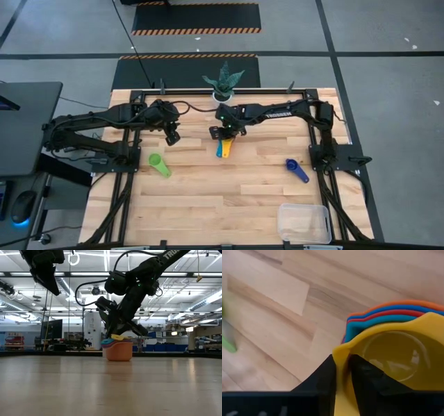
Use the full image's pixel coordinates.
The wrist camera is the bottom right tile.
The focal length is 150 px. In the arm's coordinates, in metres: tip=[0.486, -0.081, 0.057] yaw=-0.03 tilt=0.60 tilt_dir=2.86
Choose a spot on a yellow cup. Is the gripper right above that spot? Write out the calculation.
Yellow cup: at (411, 354)
Spot straight below the gripper: (371, 342)
Error right in the picture ≈ 0.040 m
Error up in the picture ≈ 0.000 m
Picture right, in the arm's axes = (cos(yaw), sin(yaw)) = (cos(-0.03), sin(-0.03)) = (1.000, -0.030)
Picture up, in the arm's axes = (-sin(yaw), cos(yaw)) = (0.030, 1.000)
Move = error right × picture right + error up × picture up = 0.040 × (1.000, -0.030) + 0.000 × (0.030, 1.000) = (0.040, -0.001) m
Target = tip + move = (0.486, -0.081) + (0.040, -0.001) = (0.526, -0.082) m
Distance to move = √(0.040² + (-0.001)²) = 0.040 m
Lined up (within 0.02 m)? 0.040 ≥ 0.02, so no
